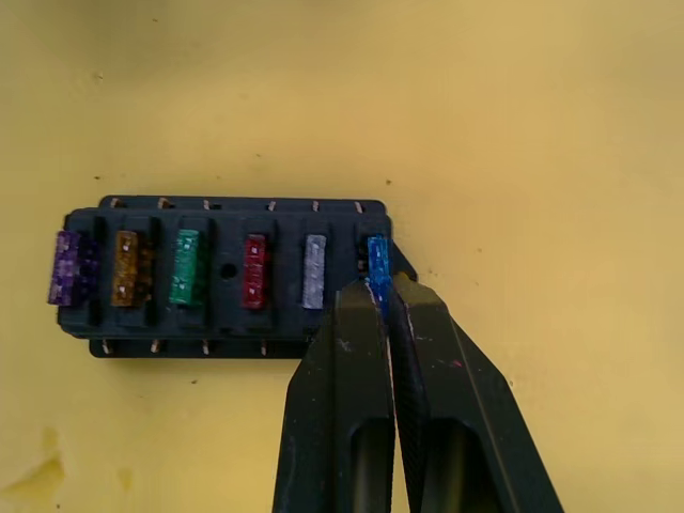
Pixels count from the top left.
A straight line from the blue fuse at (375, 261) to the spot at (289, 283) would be 0.03 m long.
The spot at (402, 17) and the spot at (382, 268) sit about 0.10 m from each other.
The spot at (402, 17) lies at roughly 0.15 m from the camera.
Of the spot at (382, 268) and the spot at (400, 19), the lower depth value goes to the spot at (382, 268).
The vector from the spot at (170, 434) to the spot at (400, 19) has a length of 0.17 m.
